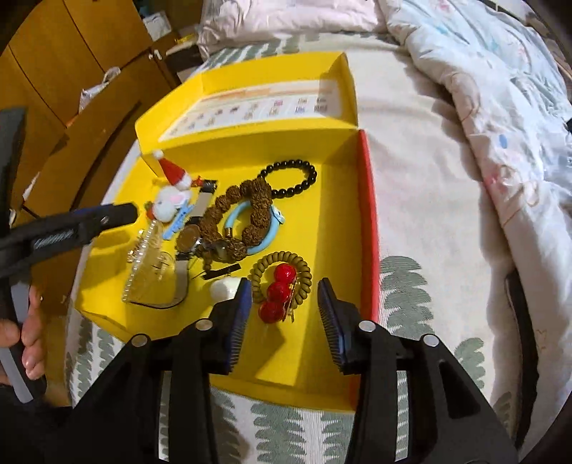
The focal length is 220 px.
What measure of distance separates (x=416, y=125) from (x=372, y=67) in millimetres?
234

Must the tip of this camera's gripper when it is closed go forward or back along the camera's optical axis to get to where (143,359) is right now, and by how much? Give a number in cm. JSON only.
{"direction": "back", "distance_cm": 7.4}

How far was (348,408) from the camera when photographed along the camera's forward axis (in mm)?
99

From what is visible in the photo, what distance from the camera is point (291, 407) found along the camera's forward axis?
0.332ft

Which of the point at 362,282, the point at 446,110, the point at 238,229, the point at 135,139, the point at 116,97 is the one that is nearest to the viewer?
the point at 362,282

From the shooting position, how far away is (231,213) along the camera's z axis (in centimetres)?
23.7

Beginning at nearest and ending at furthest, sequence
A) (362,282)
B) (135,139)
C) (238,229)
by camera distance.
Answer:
(362,282) → (238,229) → (135,139)

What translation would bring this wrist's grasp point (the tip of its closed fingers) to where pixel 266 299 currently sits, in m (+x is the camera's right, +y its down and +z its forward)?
(-0.015, 0.026, 0.059)

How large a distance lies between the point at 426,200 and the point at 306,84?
0.278 meters

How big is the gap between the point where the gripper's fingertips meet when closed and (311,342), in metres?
0.071

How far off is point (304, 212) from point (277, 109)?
0.503 ft

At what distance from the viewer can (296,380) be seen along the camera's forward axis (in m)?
0.151

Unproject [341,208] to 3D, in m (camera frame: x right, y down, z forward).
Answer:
(0.061, -0.021, 0.225)

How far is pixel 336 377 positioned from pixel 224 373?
125mm

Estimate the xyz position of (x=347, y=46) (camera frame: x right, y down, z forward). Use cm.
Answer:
(17.9, -50.0, 43.2)

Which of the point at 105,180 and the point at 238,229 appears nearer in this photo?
the point at 238,229

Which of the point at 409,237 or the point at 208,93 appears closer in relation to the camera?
the point at 409,237

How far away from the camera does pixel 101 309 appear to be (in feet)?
0.710

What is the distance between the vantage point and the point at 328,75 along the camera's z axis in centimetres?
35.6

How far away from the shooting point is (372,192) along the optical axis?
0.166 m

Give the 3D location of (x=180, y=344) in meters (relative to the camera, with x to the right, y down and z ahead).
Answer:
(-0.036, 0.041, 0.065)

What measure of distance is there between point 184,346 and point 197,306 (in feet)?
0.492

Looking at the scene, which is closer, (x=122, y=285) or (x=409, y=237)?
(x=409, y=237)

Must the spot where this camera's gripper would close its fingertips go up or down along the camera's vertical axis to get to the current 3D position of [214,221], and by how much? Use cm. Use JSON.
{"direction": "up", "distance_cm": 4.5}

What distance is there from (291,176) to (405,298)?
7.30 inches

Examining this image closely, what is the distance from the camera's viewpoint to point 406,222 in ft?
0.676

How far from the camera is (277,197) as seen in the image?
24.7cm
